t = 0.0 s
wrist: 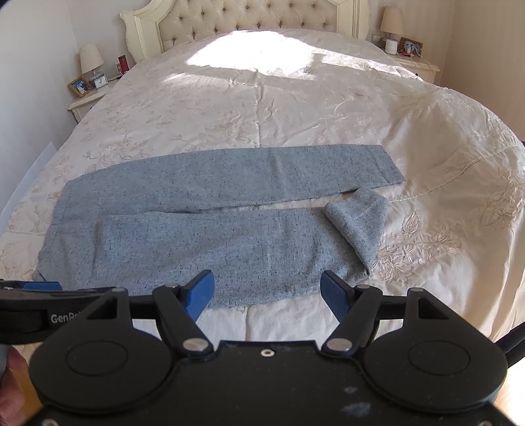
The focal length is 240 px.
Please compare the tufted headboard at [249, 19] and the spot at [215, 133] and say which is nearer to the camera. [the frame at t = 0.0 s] The spot at [215, 133].
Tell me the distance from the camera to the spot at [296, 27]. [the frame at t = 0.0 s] ~1.422 m.
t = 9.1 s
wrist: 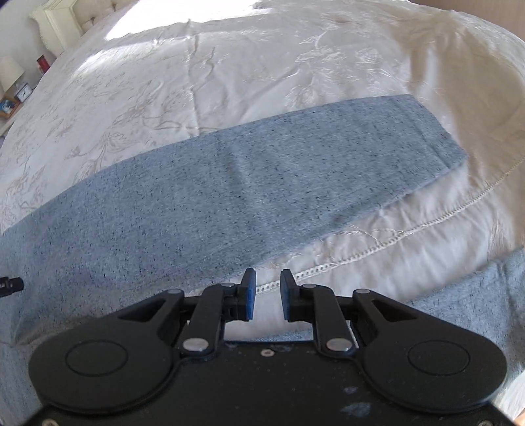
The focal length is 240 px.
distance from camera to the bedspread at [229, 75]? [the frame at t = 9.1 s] ~0.329 m.
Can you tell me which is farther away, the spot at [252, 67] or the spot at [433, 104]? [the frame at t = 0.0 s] The spot at [252, 67].
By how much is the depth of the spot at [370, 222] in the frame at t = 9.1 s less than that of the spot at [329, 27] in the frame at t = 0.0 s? 1.217 m.
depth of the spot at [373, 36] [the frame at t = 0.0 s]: ~1.492 m.
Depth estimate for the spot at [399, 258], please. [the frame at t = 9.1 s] ~0.184 m.
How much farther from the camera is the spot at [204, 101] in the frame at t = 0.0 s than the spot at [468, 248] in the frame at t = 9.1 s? 0.593 m.
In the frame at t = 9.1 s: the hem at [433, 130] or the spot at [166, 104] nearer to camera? The hem at [433, 130].
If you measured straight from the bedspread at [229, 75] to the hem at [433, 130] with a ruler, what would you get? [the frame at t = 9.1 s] ~0.305 m.
